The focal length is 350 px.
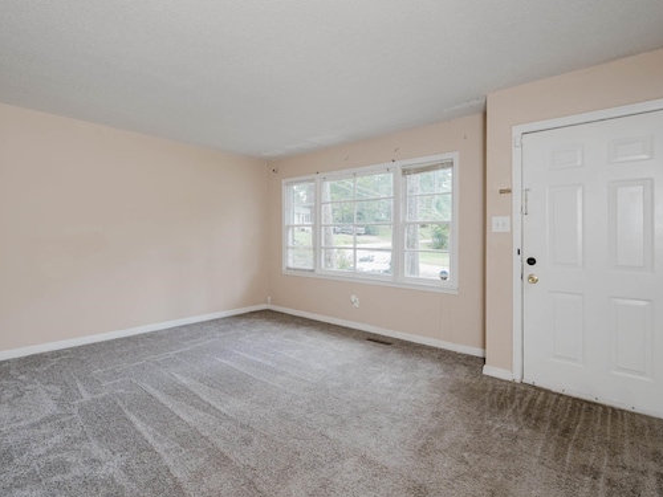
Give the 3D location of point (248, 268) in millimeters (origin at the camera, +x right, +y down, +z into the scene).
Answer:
(-1449, 345, 5920)

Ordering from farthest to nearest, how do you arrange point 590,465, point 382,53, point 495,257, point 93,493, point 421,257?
point 421,257
point 495,257
point 382,53
point 590,465
point 93,493

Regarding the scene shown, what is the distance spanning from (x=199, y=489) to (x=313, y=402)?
1.14 metres

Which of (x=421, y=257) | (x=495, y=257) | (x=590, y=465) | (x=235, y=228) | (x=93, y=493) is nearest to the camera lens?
(x=93, y=493)

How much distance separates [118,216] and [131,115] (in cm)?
129

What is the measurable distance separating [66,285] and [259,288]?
9.54 ft

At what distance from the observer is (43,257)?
3637 mm

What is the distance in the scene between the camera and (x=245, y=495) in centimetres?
172

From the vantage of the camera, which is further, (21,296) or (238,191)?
(238,191)

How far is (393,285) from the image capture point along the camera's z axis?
4.64 metres

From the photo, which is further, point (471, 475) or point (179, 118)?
point (179, 118)

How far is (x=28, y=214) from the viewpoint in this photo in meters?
3.54

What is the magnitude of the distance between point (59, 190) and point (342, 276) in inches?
147

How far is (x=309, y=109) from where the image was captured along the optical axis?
3.70 metres

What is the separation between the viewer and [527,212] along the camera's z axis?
3.23m

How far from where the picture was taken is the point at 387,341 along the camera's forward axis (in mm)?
4421

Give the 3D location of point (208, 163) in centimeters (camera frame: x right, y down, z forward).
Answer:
(-191, -131, 526)

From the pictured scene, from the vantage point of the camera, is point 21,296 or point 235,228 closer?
point 21,296

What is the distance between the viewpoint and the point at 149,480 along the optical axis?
1.78 m

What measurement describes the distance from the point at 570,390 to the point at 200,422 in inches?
116

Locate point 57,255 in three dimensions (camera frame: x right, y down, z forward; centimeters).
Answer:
(-313, 8, 375)

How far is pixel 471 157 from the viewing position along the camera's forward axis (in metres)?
3.99

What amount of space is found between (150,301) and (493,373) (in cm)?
419
